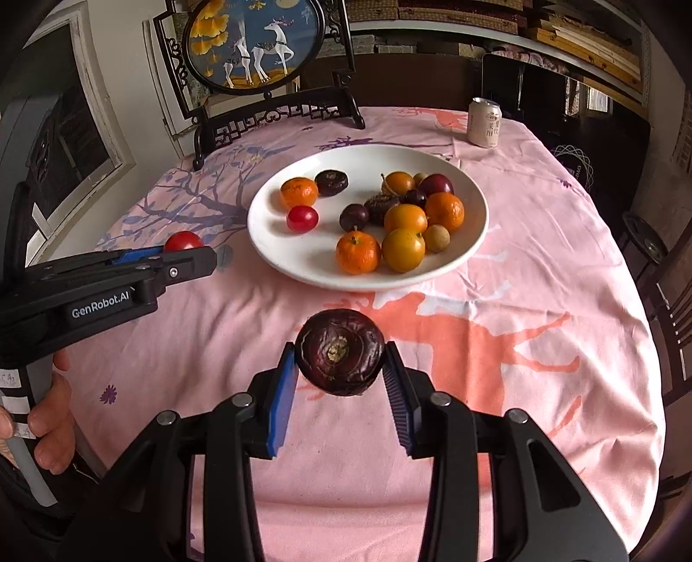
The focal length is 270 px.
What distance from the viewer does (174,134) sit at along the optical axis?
1.117 m

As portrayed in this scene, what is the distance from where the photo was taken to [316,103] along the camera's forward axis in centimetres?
50.2

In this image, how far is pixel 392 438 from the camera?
0.151 m

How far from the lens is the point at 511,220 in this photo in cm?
26.2

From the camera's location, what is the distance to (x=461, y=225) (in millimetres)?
243

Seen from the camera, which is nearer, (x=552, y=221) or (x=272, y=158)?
(x=552, y=221)

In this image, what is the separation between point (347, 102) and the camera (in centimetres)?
49.2

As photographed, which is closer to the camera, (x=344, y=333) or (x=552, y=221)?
(x=344, y=333)

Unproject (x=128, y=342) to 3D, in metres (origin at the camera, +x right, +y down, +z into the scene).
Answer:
(-0.236, 0.066, 0.218)

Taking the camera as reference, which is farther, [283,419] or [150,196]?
[150,196]

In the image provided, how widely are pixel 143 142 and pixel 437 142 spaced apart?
1422 mm

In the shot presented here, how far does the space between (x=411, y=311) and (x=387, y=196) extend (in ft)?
0.405

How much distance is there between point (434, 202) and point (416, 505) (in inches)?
9.82

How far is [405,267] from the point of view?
0.213 metres

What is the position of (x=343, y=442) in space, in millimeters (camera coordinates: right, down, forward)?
(0, 106, 153)

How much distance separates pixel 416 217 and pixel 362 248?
6.1 centimetres

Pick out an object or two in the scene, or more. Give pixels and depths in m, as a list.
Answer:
- rough pale stem scar (339, 350): 0.110 m
- dark carved stand (276, 113): 0.508 m

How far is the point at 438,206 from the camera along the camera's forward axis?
23.2 centimetres
